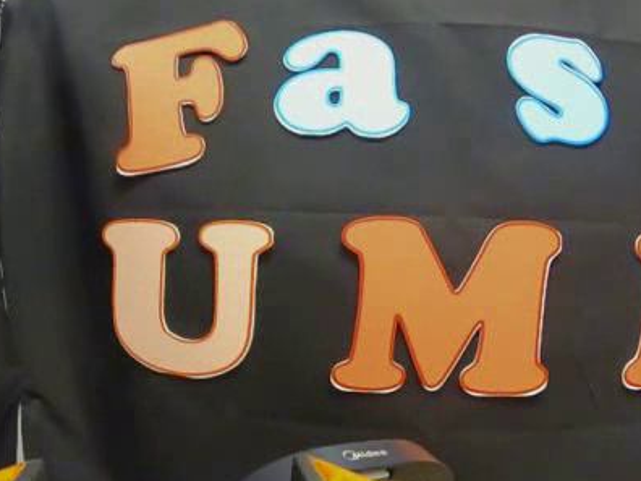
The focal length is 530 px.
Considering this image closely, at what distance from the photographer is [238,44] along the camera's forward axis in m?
0.89

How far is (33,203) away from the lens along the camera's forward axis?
879mm

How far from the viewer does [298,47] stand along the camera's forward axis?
0.88 metres

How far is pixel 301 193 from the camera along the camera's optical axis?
34.01 inches

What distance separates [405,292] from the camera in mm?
827

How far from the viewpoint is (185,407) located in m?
0.87

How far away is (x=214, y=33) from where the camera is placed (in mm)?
896

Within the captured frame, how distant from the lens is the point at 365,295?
83.4cm

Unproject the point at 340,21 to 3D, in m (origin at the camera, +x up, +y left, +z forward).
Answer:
(0.449, -0.062, 0.881)

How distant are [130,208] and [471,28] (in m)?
0.74

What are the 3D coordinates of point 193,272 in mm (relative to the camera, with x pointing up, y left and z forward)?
(-64, 219, 875)

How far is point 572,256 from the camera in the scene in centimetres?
80.1

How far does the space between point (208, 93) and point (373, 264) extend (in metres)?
0.45

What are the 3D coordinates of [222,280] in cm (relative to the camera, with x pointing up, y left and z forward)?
(-7.8, 16.5, 86.4)

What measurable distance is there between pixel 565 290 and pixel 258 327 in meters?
0.53

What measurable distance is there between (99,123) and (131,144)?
0.09 metres

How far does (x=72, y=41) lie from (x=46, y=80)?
124 mm

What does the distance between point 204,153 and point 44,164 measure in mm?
327
